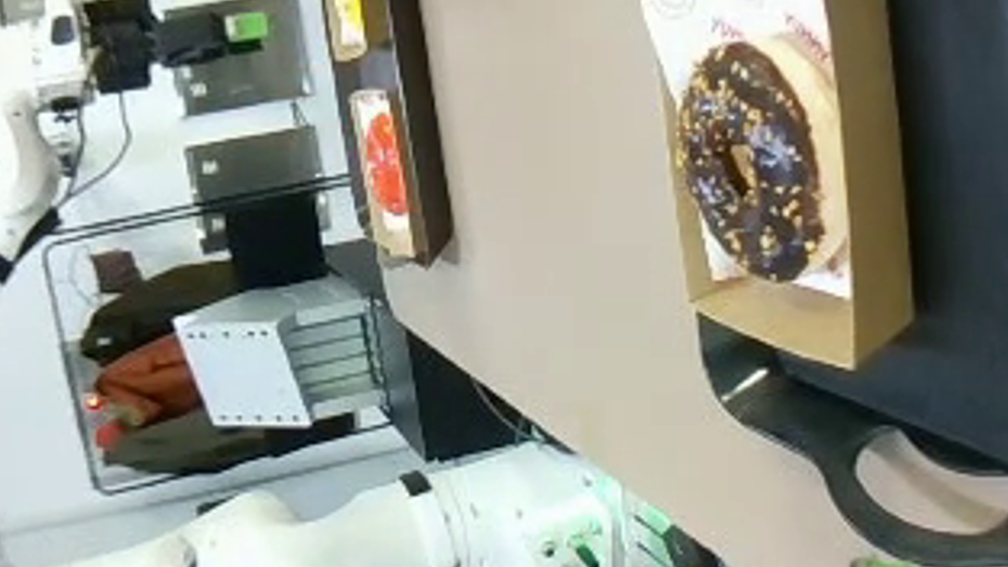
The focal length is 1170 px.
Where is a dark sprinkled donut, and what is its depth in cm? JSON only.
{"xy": [742, 130], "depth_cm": 43.4}
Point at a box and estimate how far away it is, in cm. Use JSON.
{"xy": [829, 326], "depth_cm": 41.4}
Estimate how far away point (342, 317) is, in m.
2.205
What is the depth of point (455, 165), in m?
0.935
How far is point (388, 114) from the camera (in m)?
0.983
